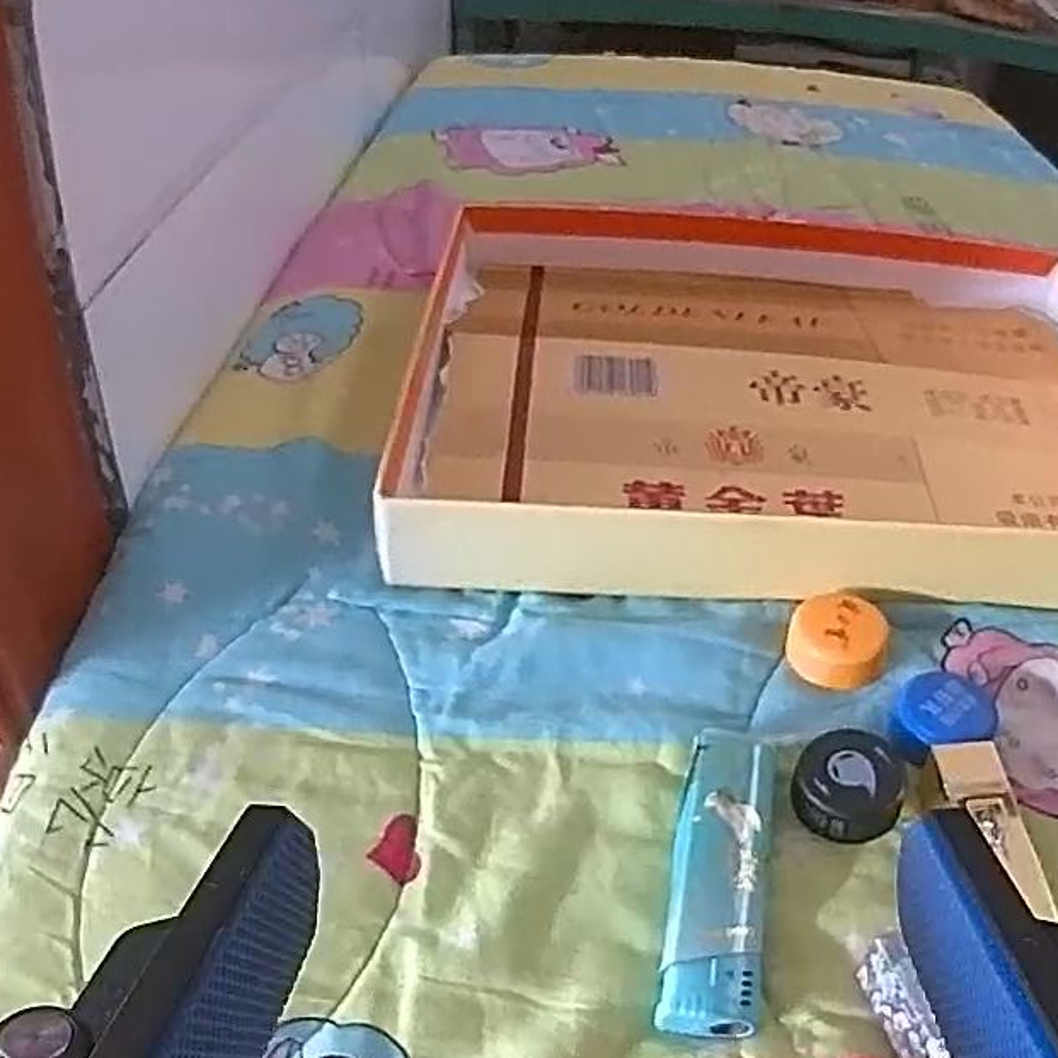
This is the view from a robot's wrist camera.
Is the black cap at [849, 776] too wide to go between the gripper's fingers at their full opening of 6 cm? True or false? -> false
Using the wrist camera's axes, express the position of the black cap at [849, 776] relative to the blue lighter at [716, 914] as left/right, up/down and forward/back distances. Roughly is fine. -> 4 cm to the right / 3 cm up / 3 cm forward
